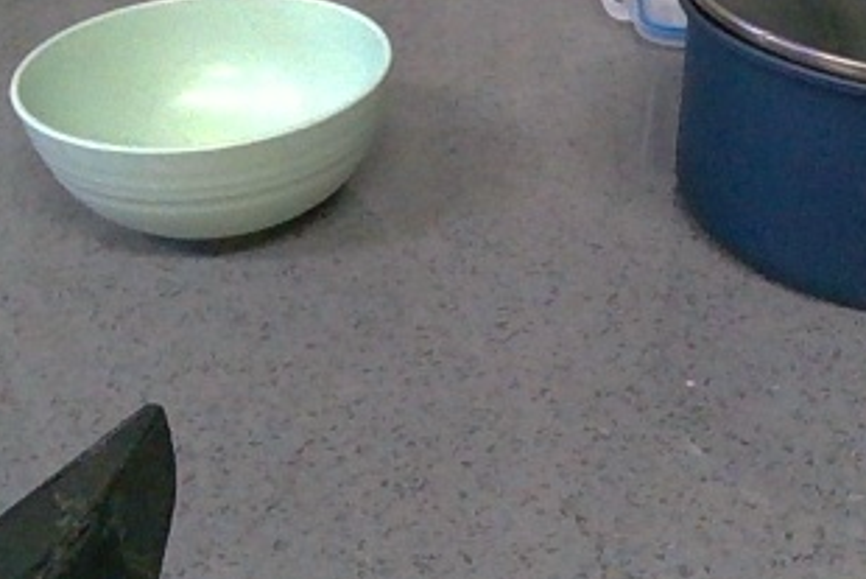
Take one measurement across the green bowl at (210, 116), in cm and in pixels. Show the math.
True span ≈ 11.7 cm
Opposite edges: (29, 138), (381, 94)
Span in the image = √((381 − 29)² + (138 − 94)²) = 355 px
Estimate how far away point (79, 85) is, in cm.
42.2
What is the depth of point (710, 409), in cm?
32.8
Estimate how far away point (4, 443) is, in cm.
31.5
